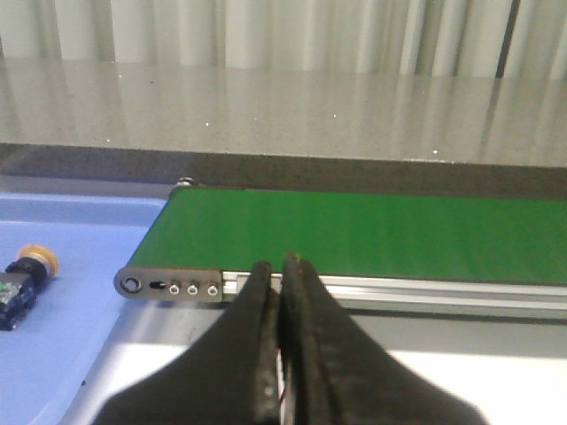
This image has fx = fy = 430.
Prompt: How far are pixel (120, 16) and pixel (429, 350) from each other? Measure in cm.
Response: Close to 100.8 cm.

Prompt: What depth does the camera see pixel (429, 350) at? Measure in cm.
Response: It's roughly 36.0 cm from the lens.

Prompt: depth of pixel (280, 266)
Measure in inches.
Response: I'd say 13.5 in.

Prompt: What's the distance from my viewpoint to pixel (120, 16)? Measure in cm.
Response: 103.8 cm.

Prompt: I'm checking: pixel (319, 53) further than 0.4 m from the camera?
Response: Yes

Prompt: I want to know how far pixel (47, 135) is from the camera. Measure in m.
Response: About 0.542 m.

